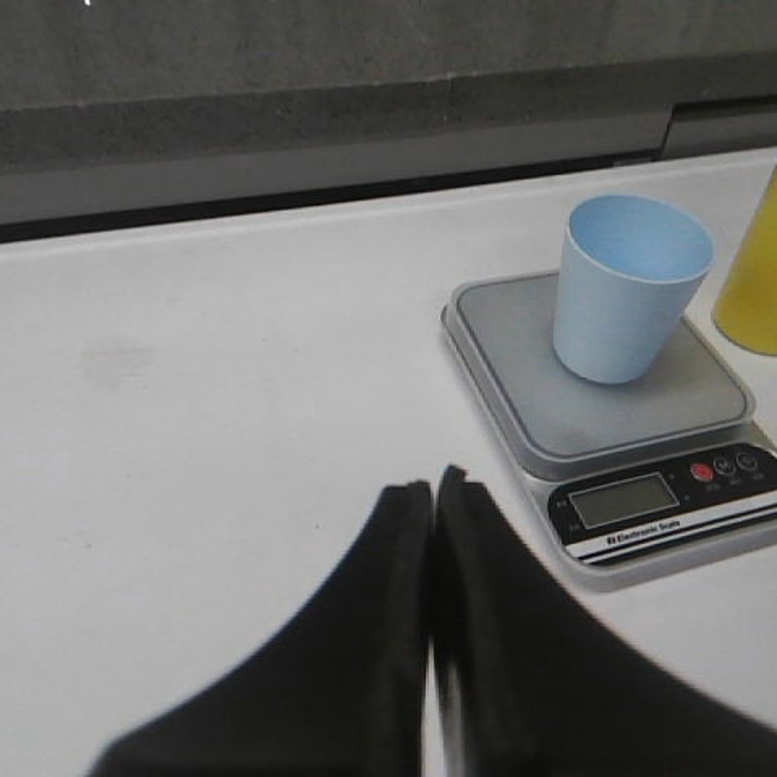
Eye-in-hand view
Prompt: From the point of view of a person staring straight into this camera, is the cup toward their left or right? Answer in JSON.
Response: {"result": "left"}

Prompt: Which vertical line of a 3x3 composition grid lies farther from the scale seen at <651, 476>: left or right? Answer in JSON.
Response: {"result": "left"}

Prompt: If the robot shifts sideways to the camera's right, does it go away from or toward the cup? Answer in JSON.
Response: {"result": "toward"}

